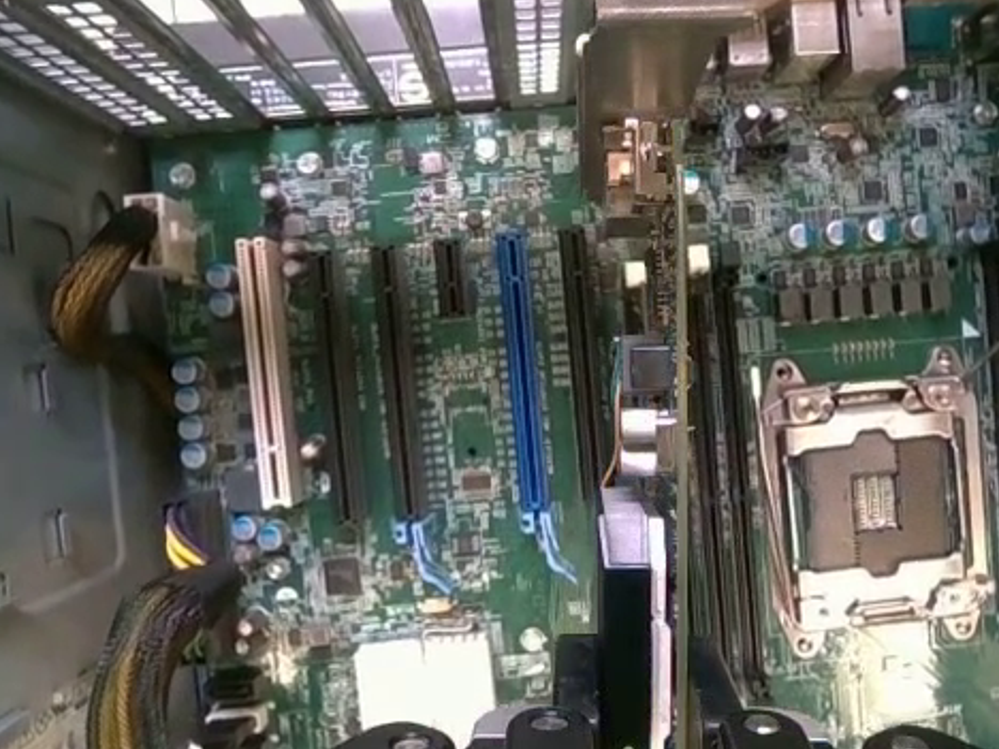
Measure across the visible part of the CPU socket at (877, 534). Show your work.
Real size: about 8.2 cm
Opposite edges: (865, 382), (884, 621)
Size in the image = sqrt((884 - 865)^2 + (621 - 382)^2) = 240 px
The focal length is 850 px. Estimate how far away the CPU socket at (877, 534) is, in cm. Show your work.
Depth = focal length * real size / size in the image = 850 * 8.2 / 240 = 29.0 cm
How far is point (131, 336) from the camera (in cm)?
25.5
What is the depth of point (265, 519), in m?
0.277
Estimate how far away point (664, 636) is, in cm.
14.4
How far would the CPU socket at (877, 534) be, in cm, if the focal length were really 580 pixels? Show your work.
Depth = focal length * real size / size in the image = 580 * 8.2 / 240 = 19.8 cm
